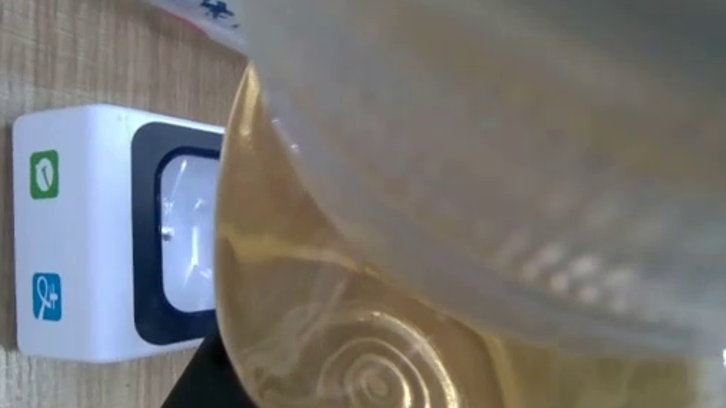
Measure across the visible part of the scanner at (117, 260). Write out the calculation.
True size ≈ 9.1 cm
Opposite edges: (117, 106), (117, 361)
Apparent size = 361 - 106 = 255 px
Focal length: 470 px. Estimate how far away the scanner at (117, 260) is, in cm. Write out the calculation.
Distance from the camera = focal length * true size / apparent size = 470 * 9.1 / 255 = 16.8 cm
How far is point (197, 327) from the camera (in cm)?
19.0
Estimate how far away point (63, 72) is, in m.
0.200
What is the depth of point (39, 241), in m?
0.172
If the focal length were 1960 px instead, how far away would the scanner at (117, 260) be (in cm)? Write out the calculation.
Distance from the camera = focal length * true size / apparent size = 1960 * 9.1 / 255 = 69.9 cm
